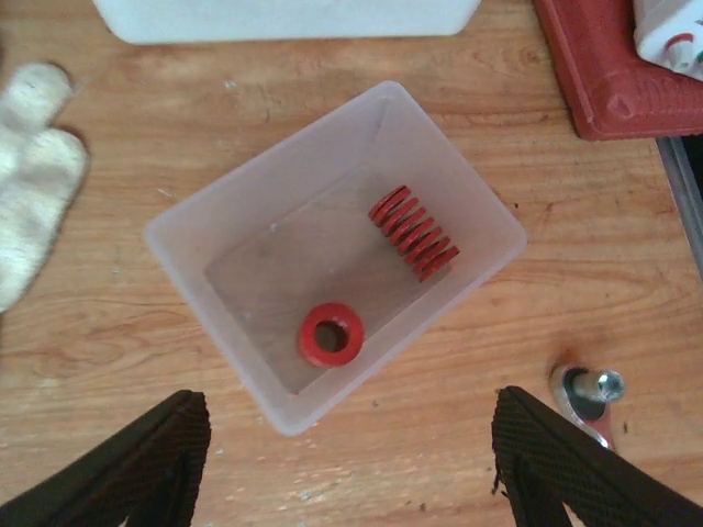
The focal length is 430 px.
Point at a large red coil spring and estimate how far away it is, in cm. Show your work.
Position in the image: (403, 224)
Edge pixels: (384, 196), (441, 267)
Size in pixels = √((441 − 384)² + (267 − 196)²) = 91 px
Physical size ≈ 5.2 cm
Depth = focal length × physical size ÷ size in pixels = 430 × 5.2 ÷ 91 = 24.6 cm
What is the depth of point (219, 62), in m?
0.286
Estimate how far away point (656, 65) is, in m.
0.285
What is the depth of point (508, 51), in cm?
32.4
